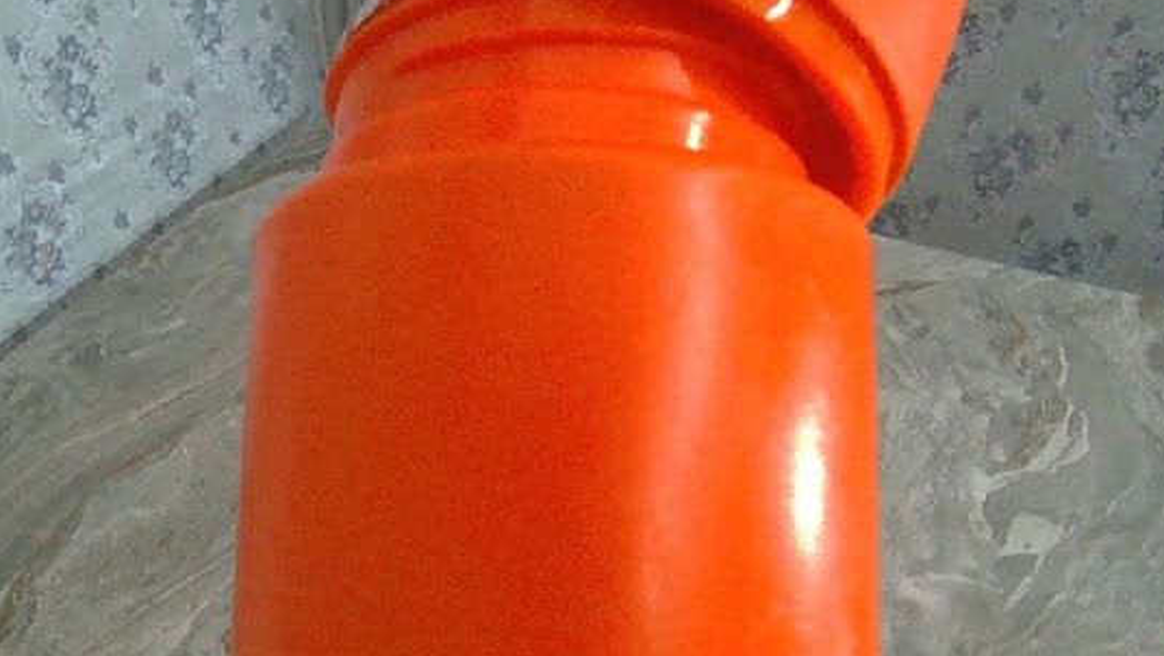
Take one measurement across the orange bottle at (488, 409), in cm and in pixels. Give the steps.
Real size ≈ 4.8 cm
Edges: (248, 393), (874, 437)
Size in pixels = √((874 - 248)² + (437 - 393)²) = 628 px
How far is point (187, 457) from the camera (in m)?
0.39
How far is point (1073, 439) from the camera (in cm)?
42.3
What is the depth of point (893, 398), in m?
0.44
